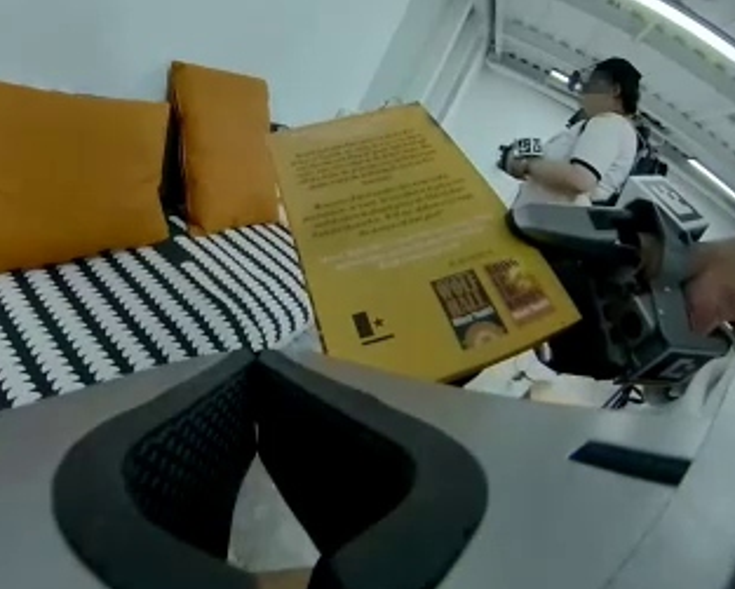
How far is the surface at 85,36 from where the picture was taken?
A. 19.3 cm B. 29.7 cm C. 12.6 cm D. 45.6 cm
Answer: D. 45.6 cm
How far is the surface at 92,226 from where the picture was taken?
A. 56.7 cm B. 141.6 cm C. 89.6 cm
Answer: A. 56.7 cm
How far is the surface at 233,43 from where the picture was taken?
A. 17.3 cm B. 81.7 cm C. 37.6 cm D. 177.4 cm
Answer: B. 81.7 cm
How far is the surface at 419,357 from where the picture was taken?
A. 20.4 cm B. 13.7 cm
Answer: A. 20.4 cm
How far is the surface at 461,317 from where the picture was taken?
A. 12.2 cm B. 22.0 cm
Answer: B. 22.0 cm
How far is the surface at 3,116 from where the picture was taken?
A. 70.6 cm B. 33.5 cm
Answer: B. 33.5 cm
